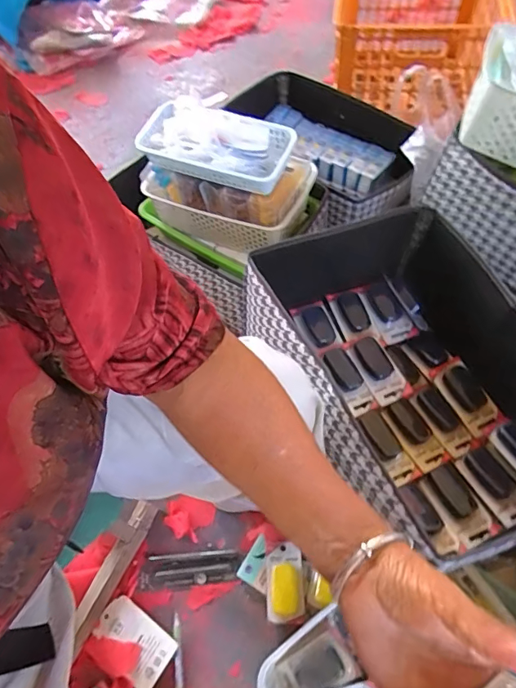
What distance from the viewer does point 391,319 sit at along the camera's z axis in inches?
28.07

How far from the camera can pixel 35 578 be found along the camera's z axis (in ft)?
0.915

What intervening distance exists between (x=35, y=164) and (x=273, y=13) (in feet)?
5.967

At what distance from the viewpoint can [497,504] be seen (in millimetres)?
575

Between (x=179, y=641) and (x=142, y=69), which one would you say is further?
(x=142, y=69)

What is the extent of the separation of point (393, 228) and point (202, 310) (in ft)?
1.635

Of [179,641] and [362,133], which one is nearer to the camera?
[179,641]

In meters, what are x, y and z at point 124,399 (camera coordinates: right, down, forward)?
(-0.109, 0.046, 0.375)

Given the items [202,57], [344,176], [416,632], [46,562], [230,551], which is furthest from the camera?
[202,57]

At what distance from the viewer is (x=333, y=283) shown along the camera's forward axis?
83.8 cm

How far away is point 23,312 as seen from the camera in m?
0.230

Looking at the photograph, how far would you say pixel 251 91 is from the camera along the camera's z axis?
1.150 m

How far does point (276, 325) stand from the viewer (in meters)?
0.564

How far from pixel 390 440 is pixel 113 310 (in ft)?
1.534

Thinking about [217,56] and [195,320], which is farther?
[217,56]

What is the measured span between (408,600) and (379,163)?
0.976 metres

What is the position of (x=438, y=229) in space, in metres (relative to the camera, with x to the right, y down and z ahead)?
(0.260, -0.166, 0.662)

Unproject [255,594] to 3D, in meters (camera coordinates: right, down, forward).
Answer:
(-0.003, 0.383, 0.701)

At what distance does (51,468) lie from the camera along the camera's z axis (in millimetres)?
267

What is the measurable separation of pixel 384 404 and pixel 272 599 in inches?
13.14

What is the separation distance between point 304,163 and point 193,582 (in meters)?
0.741

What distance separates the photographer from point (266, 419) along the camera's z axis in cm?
31.8

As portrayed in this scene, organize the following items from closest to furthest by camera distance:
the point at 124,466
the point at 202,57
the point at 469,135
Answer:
the point at 124,466
the point at 469,135
the point at 202,57
